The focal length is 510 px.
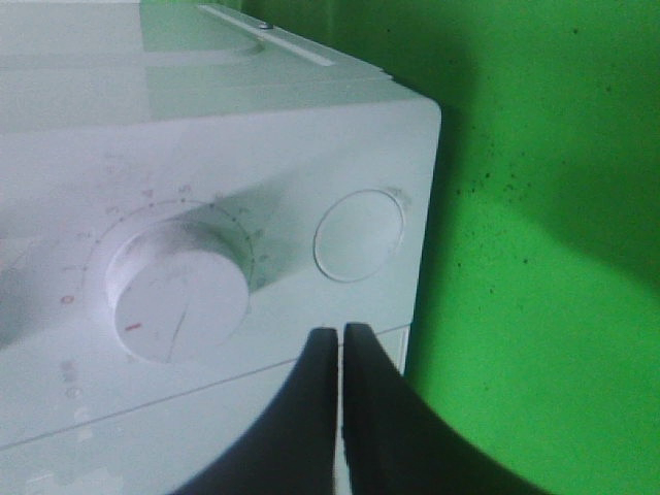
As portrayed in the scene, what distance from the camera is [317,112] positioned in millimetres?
152

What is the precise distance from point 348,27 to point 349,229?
0.124m

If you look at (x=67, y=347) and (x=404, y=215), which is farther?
(x=404, y=215)

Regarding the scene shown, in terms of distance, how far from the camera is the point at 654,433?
13.4cm

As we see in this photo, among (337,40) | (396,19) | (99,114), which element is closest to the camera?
(99,114)

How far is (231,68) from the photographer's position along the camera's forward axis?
0.630 ft

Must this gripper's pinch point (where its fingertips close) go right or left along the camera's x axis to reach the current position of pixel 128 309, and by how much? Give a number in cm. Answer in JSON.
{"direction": "left", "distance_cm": 5.3}

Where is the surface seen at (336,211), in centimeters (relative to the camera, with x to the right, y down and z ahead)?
(0.2, -0.5, 16.9)

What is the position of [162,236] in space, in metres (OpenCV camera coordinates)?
(-0.046, 0.002, 0.140)

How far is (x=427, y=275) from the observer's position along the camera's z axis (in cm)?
22.4

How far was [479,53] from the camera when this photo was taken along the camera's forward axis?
0.174 m

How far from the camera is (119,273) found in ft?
0.452

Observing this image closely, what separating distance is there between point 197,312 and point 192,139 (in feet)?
0.157

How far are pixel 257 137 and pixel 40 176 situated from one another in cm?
5.5

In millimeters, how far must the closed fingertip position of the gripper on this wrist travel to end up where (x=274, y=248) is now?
54

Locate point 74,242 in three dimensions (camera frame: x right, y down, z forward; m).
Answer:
(-0.068, 0.004, 0.137)

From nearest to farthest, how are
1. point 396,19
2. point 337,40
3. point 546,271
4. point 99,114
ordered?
1. point 99,114
2. point 546,271
3. point 396,19
4. point 337,40

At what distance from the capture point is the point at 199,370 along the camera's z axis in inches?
6.84

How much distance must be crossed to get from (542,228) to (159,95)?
4.87 inches

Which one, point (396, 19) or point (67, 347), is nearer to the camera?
point (67, 347)

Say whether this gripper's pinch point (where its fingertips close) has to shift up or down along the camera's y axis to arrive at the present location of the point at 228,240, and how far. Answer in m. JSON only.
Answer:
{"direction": "up", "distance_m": 0.027}

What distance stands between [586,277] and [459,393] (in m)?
0.087

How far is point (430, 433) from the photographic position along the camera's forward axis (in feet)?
0.237

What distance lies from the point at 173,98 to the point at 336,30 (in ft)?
0.440

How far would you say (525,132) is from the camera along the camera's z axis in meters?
0.161

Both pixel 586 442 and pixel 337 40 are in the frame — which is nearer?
pixel 586 442

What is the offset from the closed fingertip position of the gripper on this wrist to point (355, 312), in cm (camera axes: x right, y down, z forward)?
(0.9, 0.0, 7.2)
